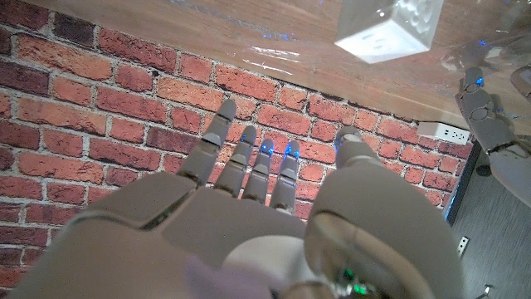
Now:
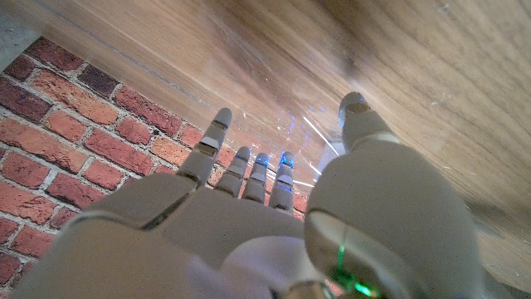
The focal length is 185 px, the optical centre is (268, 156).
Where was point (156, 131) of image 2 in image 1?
[155, 72]
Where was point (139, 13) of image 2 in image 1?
out of view
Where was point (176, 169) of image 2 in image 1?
[189, 107]
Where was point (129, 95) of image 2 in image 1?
[111, 37]
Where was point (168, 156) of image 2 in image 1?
[176, 96]
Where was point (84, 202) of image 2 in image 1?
[122, 158]
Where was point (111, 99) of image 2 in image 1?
[96, 48]
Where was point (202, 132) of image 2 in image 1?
[202, 58]
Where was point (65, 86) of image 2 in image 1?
[48, 48]
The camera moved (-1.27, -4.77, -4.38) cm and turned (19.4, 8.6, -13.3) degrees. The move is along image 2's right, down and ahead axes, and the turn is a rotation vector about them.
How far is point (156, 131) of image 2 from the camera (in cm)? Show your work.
Match in image 1: (155, 72)
Lens distortion: small, but non-square pixels can throw off triangulation
Depth by eye ≈ 56.3 cm
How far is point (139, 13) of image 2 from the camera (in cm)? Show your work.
Match in image 1: out of view, so can't triangulate
Depth by eye ≈ 19.0 cm
